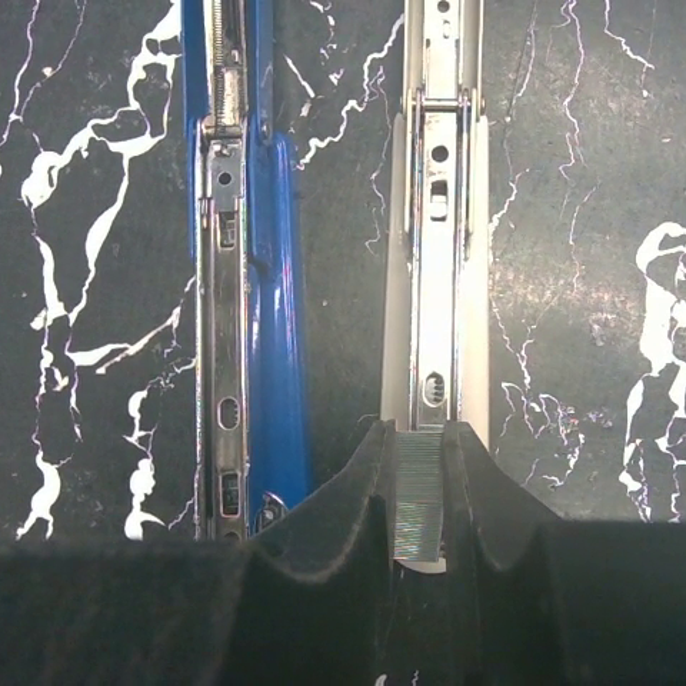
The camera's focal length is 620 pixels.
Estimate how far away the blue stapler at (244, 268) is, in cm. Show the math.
Actual size ≈ 3.3 cm
Edges: (197, 270), (299, 267)
Apparent size = √((299 − 197)² + (270 − 267)²) = 102 px
Distance = focal length × actual size / apparent size = 620 × 3.3 / 102 = 20.1 cm
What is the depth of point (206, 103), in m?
0.190
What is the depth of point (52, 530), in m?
0.212
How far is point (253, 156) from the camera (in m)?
0.187
